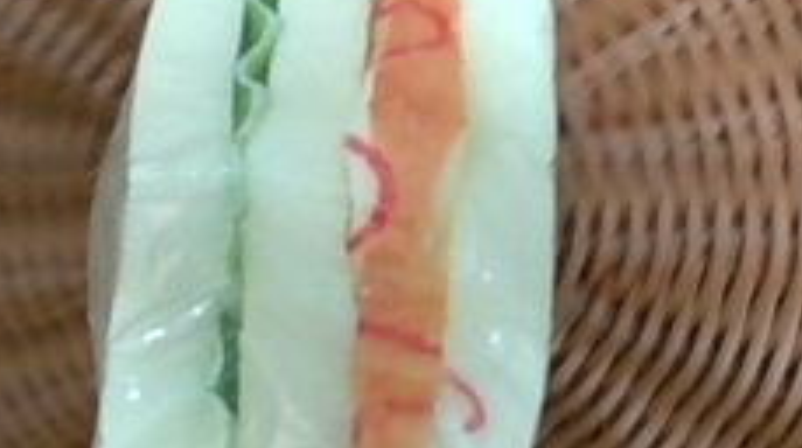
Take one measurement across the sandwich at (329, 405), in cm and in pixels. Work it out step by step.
Physical size ~ 4.6 cm
Edge pixels: (99, 405), (541, 405)
Size in pixels = 541 - 99 = 442 px
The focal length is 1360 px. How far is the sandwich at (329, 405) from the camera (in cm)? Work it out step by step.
Depth = focal length * physical size / size in pixels = 1360 * 4.6 / 442 = 14.2 cm
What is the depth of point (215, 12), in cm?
15.9
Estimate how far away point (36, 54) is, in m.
0.25
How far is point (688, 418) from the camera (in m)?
0.25
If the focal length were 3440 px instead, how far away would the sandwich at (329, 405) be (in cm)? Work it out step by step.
Depth = focal length * physical size / size in pixels = 3440 * 4.6 / 442 = 35.8 cm
